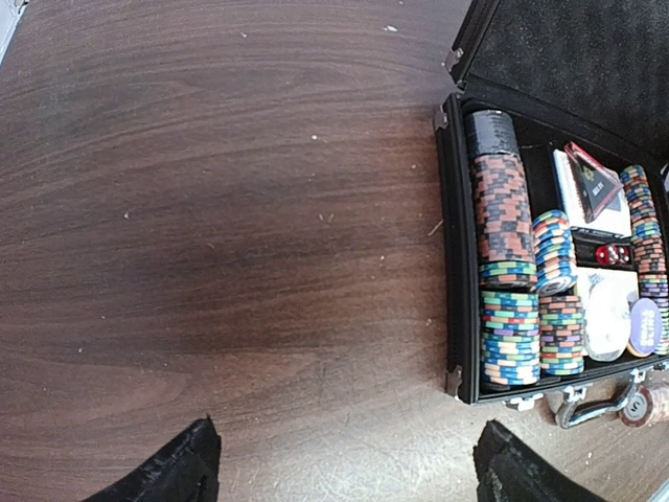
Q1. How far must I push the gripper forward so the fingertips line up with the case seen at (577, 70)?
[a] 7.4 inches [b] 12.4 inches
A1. [a] 7.4 inches

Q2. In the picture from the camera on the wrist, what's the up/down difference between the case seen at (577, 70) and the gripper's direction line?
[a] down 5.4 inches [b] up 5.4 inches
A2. [b] up 5.4 inches

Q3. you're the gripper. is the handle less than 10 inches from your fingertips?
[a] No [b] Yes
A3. [b] Yes

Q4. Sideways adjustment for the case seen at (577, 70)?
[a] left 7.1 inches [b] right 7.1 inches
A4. [b] right 7.1 inches

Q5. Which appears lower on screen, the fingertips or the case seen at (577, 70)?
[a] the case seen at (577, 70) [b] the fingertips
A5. [b] the fingertips

